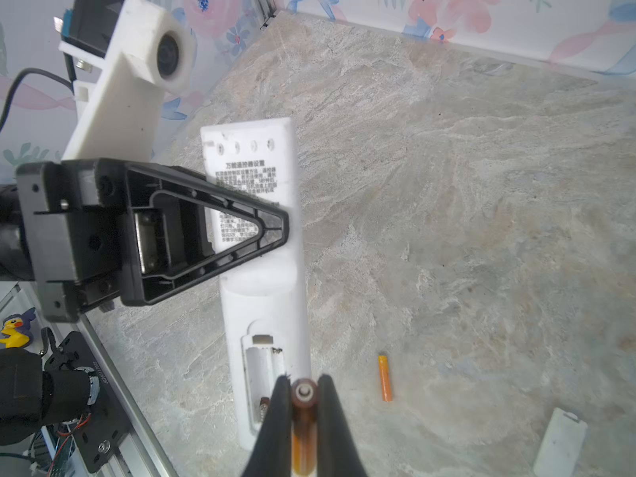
- est. distance pixel (33, 222) to the orange battery seen at (305, 433): 0.13 meters
- pixel (431, 328) z distance from camera: 0.32 meters
- closer to viewer the orange battery seen at (305, 433) vs pixel (41, 224): The orange battery seen at (305, 433)
- pixel (21, 47) observed depth: 0.39 meters
